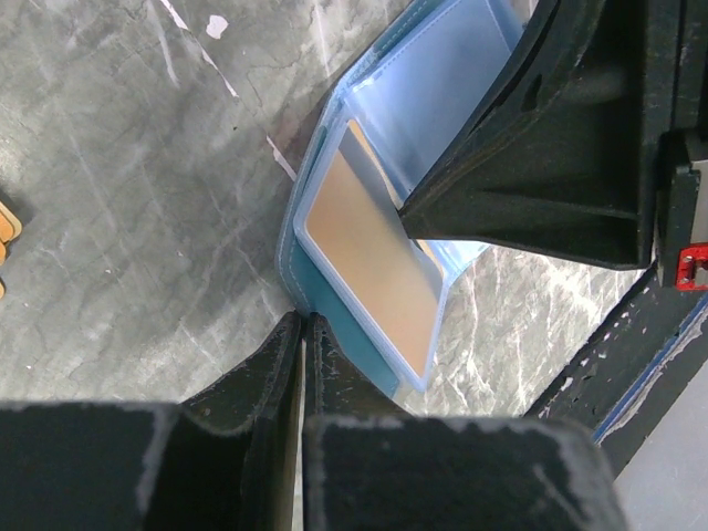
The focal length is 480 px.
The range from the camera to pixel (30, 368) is fourteen centimetres.
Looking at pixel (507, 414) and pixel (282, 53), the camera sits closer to pixel (282, 53).
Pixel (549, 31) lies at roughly eleven centimetres from the camera.
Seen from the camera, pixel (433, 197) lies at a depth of sixteen centimetres.
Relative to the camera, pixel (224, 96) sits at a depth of fifteen centimetres.
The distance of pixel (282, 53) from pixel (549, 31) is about nine centimetres.
